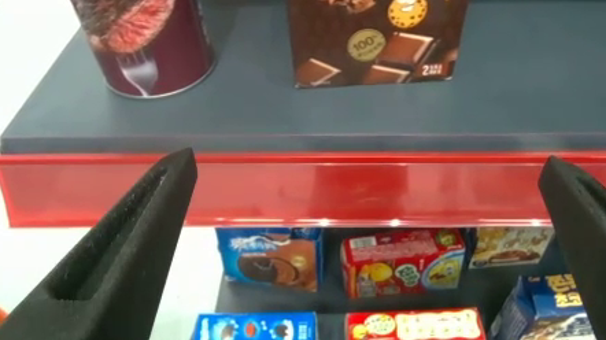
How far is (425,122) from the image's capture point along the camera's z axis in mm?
218

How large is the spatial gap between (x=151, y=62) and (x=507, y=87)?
186 mm

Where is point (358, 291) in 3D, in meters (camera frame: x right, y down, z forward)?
(0.068, 0.148, 0.535)

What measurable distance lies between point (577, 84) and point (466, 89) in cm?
5.9

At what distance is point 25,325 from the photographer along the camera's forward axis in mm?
74

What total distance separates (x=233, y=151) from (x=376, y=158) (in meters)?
0.072

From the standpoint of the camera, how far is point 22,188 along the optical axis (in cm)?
24.9

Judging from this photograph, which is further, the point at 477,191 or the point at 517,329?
the point at 517,329

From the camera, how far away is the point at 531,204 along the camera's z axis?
0.706ft

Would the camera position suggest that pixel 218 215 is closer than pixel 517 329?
Yes

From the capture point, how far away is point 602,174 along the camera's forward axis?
0.666 feet

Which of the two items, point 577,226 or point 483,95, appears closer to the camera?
point 577,226

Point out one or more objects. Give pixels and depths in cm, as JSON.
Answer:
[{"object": "red edge strip", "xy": [346, 188], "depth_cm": 22.2}]

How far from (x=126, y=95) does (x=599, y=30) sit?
10.99 inches

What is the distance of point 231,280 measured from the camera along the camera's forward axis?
0.592m

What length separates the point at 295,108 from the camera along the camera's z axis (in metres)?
0.236

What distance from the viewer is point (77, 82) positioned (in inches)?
10.66

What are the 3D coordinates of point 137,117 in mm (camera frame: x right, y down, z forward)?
(-87, -28, 245)
